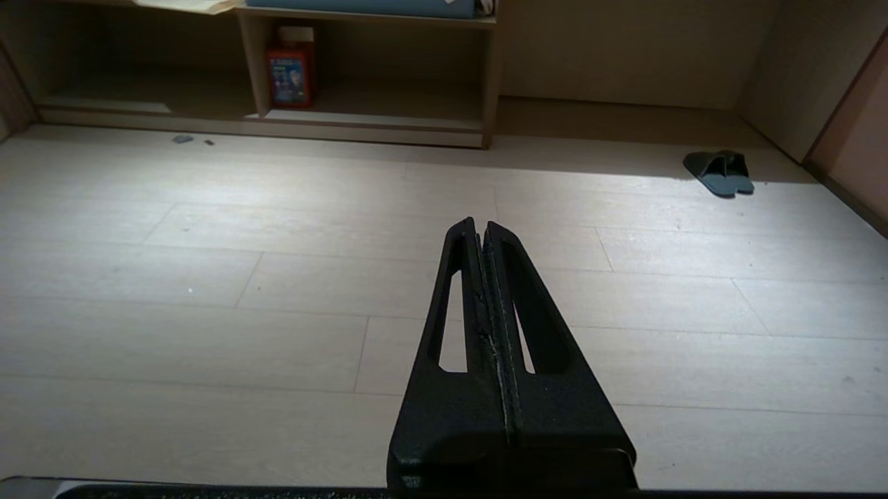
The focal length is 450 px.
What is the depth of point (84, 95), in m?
1.623
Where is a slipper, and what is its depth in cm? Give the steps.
Position in the image: (704, 163)
Endpoints: (695, 152), (736, 191)
Size in pixels = √((736 - 695)² + (191 - 152)²) = 57 px
Actual size ≈ 20.7 cm
Distance = focal length · actual size / size in pixels = 450 · 20.7 / 57 = 163.4 cm
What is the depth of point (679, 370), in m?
0.926
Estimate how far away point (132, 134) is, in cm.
156.5
